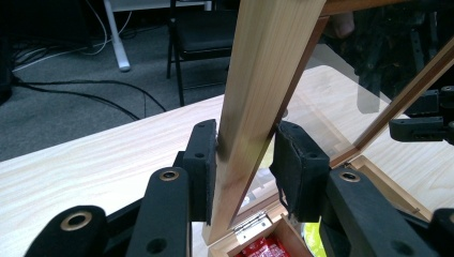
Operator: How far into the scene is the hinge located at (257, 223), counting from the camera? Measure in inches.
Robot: 9.0 inches or so.
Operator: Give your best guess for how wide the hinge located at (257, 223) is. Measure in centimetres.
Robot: Close to 1.6 centimetres.
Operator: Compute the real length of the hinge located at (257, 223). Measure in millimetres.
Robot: 35 millimetres or so.
